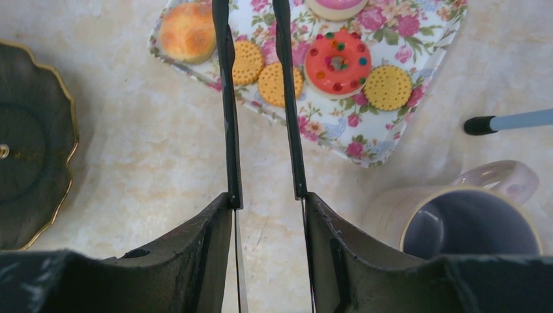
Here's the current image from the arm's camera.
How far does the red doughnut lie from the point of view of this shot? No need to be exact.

28 cm

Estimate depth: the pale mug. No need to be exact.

24 cm

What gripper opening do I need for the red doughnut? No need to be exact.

6 cm

